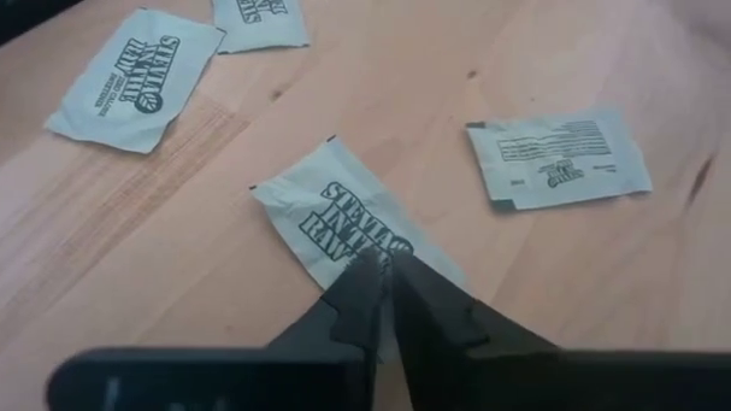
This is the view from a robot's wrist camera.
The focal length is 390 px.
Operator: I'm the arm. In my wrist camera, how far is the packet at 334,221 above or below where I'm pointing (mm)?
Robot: Up: 23 mm.
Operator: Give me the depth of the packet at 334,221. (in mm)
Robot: About 88 mm.
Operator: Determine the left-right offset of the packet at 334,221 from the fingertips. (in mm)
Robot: Left: 13 mm.
